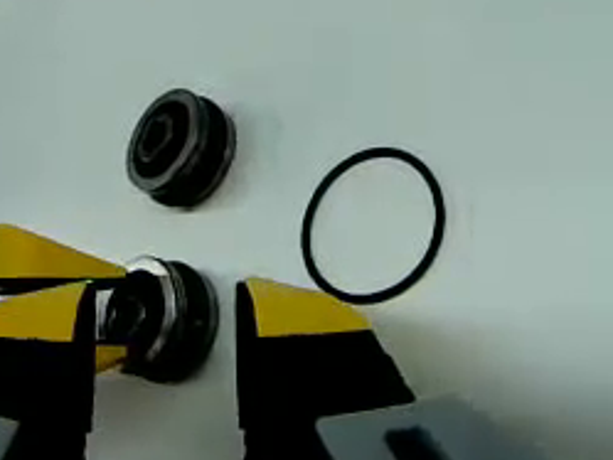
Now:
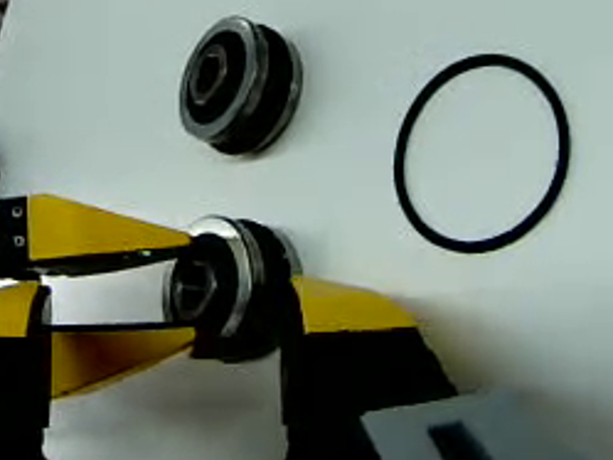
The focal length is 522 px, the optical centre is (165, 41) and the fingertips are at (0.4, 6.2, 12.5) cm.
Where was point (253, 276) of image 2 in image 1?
[177, 309]
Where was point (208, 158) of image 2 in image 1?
[147, 207]
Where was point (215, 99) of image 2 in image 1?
[159, 158]
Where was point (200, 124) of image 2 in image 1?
[143, 178]
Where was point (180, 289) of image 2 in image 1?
[114, 315]
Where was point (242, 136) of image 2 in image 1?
[179, 191]
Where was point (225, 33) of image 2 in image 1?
[173, 102]
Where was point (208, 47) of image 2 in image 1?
[156, 113]
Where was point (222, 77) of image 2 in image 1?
[167, 140]
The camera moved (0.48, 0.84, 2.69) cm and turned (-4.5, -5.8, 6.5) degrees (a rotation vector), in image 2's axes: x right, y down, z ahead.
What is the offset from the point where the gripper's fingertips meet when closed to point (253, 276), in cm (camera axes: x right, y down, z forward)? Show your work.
Same point in image 1: (177, 309)
Lens distortion: too large to triangulate
Estimated depth ≈ 12.1 cm
Right of the camera ≈ 2.2 cm
Down from the camera ≈ 5.9 cm
Offset = (right, down, depth) − fingertips = (2.2, 5.9, 12.1) − (0.4, 6.2, 12.5) = (1.8, -0.3, -0.4) cm
Between the fingers? yes
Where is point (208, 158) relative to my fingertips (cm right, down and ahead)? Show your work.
Same point in image 1: (147, 207)
Lens distortion: small
With the camera's turn undone = (147, 207) rotated by (4.5, 5.8, -6.5) degrees = (216, 161)
Parallax in x = 216 − 208 = 8 px, too small to triangulate
Estimated depth ≈ 18.8 cm
Right of the camera = (x − centre x) × depth ÷ focal length = (208 − 165) × 18.8 ÷ 522 = 1.5 cm
Down from the camera = (y − centre y) × depth ÷ focal length = (158 − 41) × 18.8 ÷ 522 = 4.2 cm
Offset = (right, down, depth) − fingertips = (1.5, 4.2, 18.8) − (0.4, 6.2, 12.5) = (1.1, -2.0, 6.3) cm
Between the fingers? no
